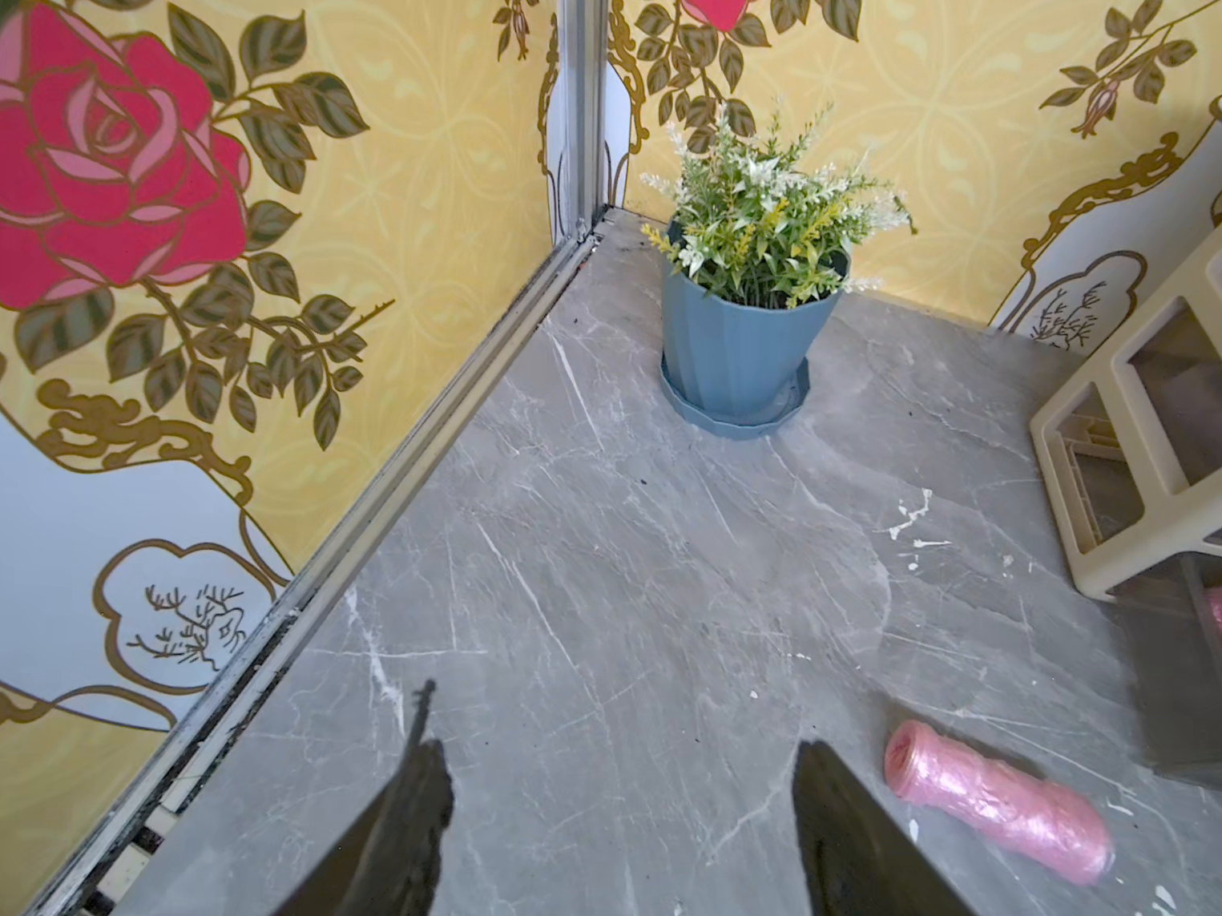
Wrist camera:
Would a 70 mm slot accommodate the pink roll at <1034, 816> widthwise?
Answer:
Yep
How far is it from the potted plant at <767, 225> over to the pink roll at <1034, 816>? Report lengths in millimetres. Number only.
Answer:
337
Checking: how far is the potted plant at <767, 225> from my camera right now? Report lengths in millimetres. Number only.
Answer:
325
